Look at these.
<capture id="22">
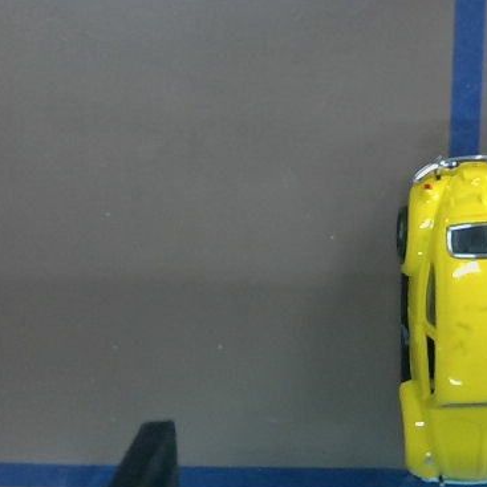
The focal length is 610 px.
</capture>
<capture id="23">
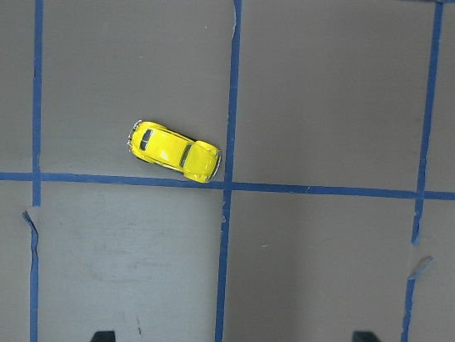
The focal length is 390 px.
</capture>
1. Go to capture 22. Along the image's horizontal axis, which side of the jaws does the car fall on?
right
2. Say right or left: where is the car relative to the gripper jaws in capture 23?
left
